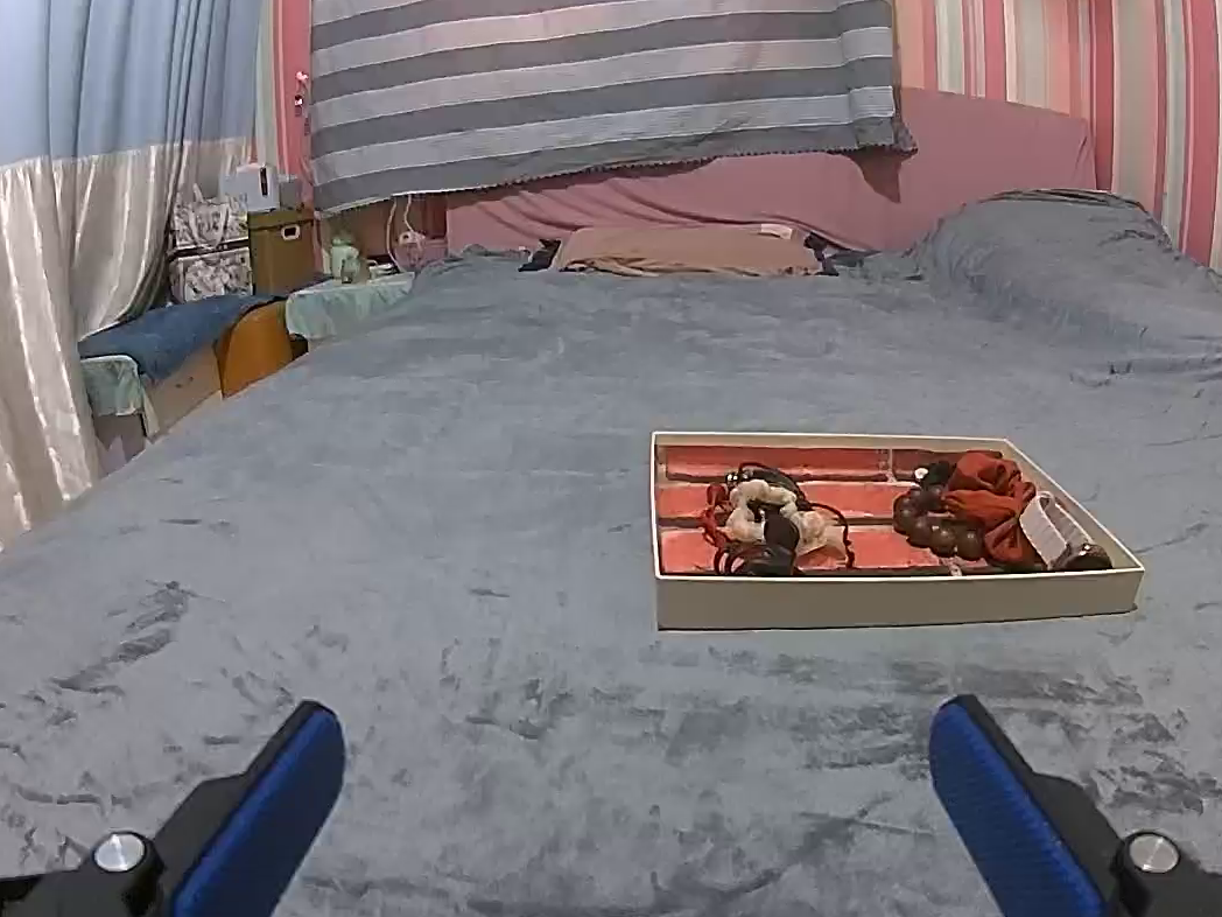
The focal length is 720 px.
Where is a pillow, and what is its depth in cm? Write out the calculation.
Pixel: (689, 247)
Endpoints: (559, 247), (814, 251)
Size in pixels = √((814 − 559)² + (251 − 247)²) = 255 px
Real size ≈ 67.1 cm
Distance = focal length × real size / size in pixels = 720 × 67.1 / 255 = 189.5 cm
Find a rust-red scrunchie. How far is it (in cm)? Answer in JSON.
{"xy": [987, 491], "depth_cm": 49.5}
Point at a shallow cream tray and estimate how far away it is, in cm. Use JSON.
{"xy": [899, 600], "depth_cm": 39.9}
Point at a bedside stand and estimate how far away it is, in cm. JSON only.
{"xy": [246, 331], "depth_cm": 182.6}
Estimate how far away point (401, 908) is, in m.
0.240
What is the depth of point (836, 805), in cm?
28.5
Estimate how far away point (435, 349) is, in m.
1.039
